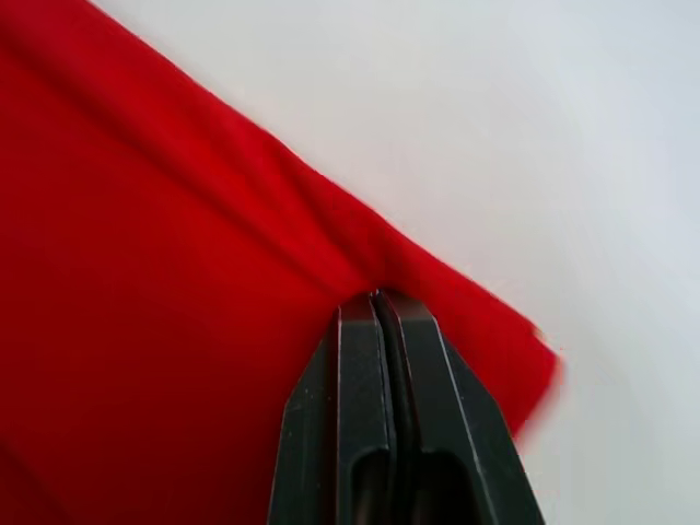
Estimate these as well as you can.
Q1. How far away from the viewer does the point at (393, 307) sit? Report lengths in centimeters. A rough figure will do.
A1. 8

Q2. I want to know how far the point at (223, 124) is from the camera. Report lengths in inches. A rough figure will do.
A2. 4

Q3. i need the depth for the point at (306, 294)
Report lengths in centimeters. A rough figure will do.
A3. 9

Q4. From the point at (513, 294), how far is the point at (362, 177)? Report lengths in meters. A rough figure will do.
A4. 0.04

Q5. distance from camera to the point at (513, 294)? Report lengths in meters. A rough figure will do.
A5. 0.10

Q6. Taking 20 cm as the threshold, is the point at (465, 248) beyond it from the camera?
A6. no

